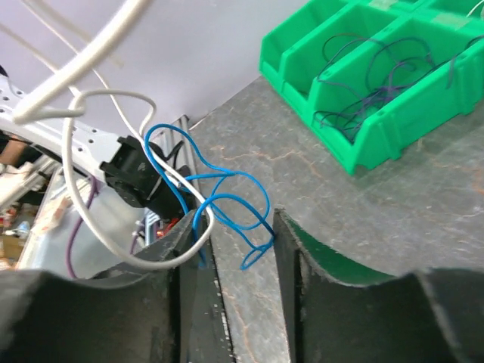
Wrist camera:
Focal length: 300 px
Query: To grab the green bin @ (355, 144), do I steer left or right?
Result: right
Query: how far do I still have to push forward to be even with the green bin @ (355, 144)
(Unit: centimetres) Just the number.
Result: 15.1
